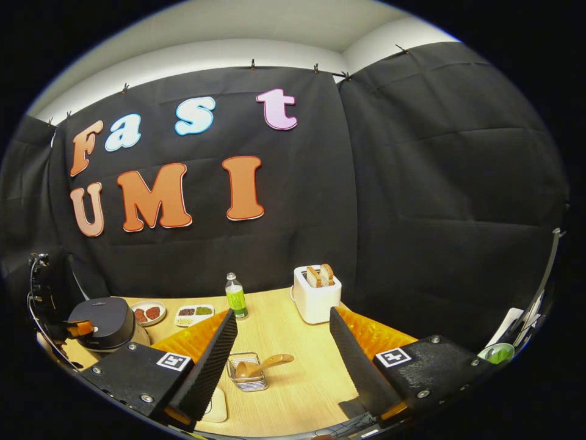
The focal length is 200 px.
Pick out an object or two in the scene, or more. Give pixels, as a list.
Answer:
- table [290,385]
- wire chopstick holder [247,373]

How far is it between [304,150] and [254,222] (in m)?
0.454

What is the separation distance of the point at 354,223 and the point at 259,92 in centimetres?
92.0

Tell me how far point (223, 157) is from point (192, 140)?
0.181 m

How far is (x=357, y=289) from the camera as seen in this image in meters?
0.974

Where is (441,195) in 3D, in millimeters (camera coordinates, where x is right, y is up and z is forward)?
(568, 107, 576)

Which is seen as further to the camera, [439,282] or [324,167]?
[324,167]

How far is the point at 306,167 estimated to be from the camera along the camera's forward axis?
88.6cm

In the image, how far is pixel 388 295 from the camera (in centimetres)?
79.4

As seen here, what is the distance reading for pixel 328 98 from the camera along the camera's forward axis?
874mm

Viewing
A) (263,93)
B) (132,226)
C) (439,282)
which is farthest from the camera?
(263,93)

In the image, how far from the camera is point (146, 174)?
66.9 cm

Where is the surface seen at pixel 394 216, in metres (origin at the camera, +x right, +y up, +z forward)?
(0.451, 0.022, 0.785)

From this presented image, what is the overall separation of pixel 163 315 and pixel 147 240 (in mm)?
396

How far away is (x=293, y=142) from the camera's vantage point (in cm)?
85.7

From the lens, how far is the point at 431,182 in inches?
24.09

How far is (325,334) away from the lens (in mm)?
482

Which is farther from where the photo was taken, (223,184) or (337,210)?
(337,210)
